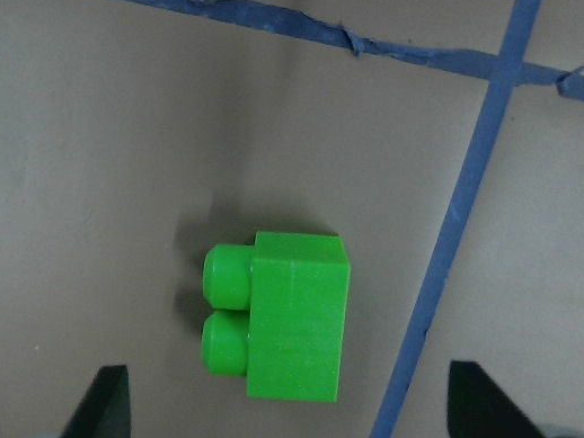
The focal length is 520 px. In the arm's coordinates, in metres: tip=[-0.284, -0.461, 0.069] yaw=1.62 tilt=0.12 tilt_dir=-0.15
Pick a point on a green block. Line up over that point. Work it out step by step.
Green block: at (284, 330)
Spot straight below the gripper: (281, 313)
Offset right in the picture ≈ 0.001 m
Offset up in the picture ≈ -0.007 m
Picture right, in the arm's axes = (cos(yaw), sin(yaw)) = (cos(1.62), sin(1.62)) = (-0.049, 0.999)
Picture up, in the arm's axes = (-sin(yaw), cos(yaw)) = (-0.999, -0.049)
Move = offset right × picture right + offset up × picture up = 0.001 × (-0.049, 0.999) + (-0.007) × (-0.999, -0.049) = (0.007, 0.001) m
New position = tip + move = (-0.284, -0.461) + (0.007, 0.001) = (-0.277, -0.460) m
Length of the move = √(0.007² + 0.001²) = 0.007 m
Lined up before the move (within 0.02 m)? 0.007 < 0.02, so yes
